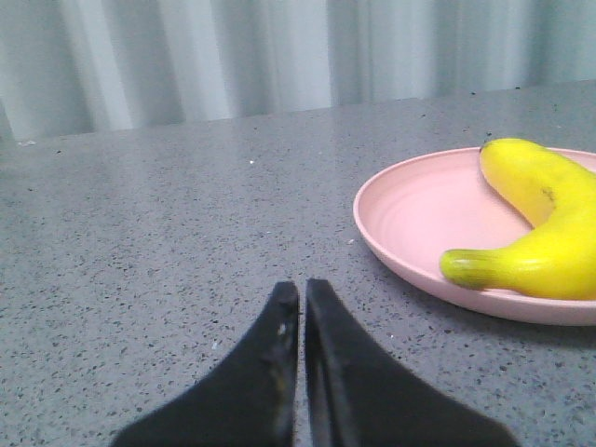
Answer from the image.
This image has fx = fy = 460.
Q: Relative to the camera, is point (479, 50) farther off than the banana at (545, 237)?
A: yes
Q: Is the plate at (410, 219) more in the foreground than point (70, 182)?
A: yes
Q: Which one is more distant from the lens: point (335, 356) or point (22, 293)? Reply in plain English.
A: Comparing how far point (335, 356) and point (22, 293) are from the camera, the farther is point (22, 293).
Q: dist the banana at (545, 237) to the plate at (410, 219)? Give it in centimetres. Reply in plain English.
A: The direct distance between the banana at (545, 237) and the plate at (410, 219) works out to 11.6cm.
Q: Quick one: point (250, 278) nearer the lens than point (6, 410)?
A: no
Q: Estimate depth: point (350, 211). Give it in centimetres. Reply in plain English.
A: In this image, the depth of point (350, 211) is roughly 35.5cm.
